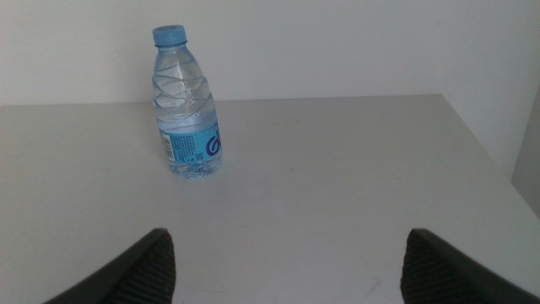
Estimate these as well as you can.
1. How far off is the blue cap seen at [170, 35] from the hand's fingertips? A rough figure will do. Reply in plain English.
I estimate 30 centimeters.
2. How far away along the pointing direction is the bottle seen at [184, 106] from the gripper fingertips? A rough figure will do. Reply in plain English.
Approximately 28 centimeters.
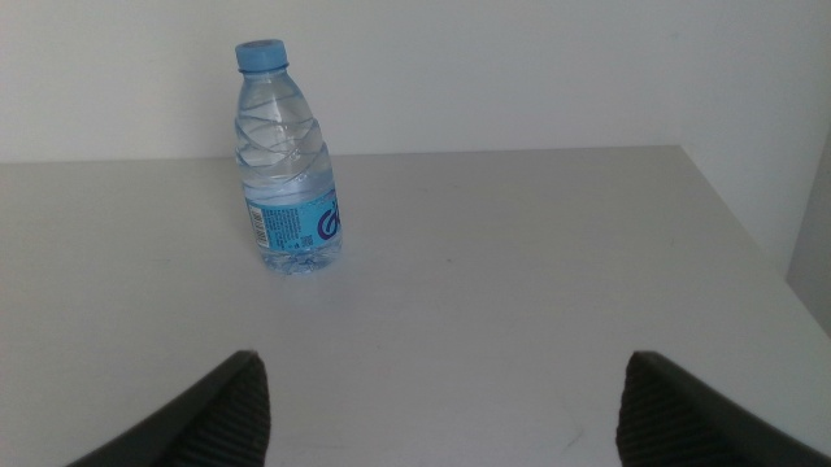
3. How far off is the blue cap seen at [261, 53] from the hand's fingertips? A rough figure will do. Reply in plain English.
I estimate 30 centimeters.
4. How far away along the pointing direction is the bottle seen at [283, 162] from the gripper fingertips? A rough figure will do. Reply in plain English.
Approximately 28 centimeters.
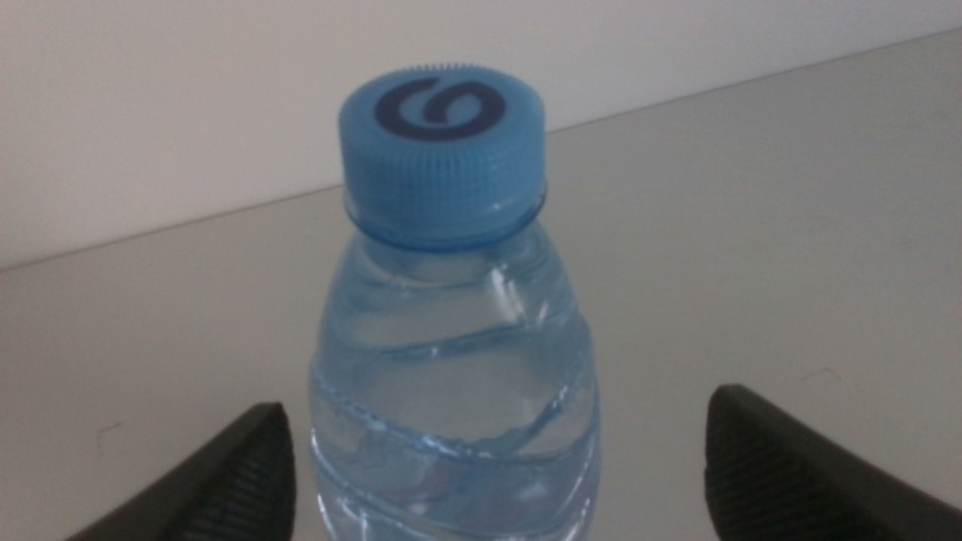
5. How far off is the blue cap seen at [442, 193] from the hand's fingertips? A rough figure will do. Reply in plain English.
I estimate 25 centimeters.
